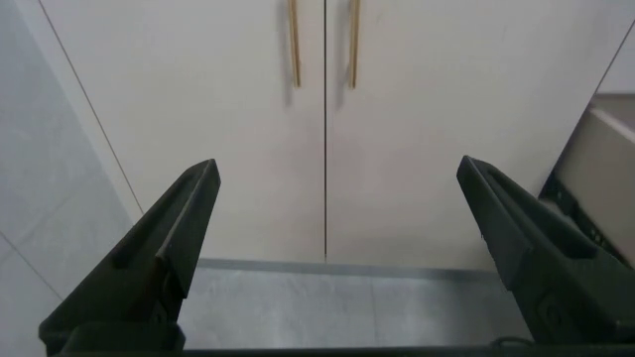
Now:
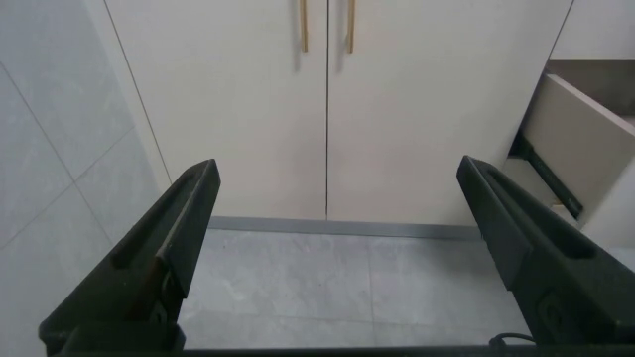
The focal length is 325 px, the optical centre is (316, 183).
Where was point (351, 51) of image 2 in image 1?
[354, 86]
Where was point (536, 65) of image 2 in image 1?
[580, 96]
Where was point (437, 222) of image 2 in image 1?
[450, 265]
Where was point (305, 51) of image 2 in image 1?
[297, 85]
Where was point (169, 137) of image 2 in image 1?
[141, 177]
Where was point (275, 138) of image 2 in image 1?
[264, 179]
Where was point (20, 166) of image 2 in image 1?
out of view
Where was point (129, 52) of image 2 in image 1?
[85, 84]
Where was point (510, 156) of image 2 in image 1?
[539, 198]
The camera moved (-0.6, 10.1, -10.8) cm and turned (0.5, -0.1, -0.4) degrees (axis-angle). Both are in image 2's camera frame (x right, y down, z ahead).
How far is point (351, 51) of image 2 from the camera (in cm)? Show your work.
In image 1: (354, 86)
Lens distortion: small
Corrected for the turn = (354, 86) rotated by (-0.5, 0.1, 0.4) degrees = (355, 89)
Parallax in y = 89 - 51 = 38 px
Pixels from centre = 89 - 183 = -94 px
Depth = (focal length * move down - pixels from centre * move ahead) / parallax = (325 * 10.1 - (-94) * (-10.8)) / 38 = (3282.5 - 1015.2) / 38 = 2267.3 / 38 = 59.7 cm
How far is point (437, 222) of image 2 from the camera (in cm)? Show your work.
In image 1: (450, 265)
Lens distortion: small
Corrected for the turn = (450, 265) rotated by (-0.5, 0.1, 0.4) degrees = (450, 269)
Parallax in y = 269 - 222 = 47 px
Pixels from centre = 269 - 183 = 86 px
Depth = (focal length * move down - pixels from centre * move ahead) / parallax = (325 * 10.1 - 86 * (-10.8)) / 47 = (3282.5 - (-928.8)) / 47 = 4211.3 / 47 = 89.6 cm
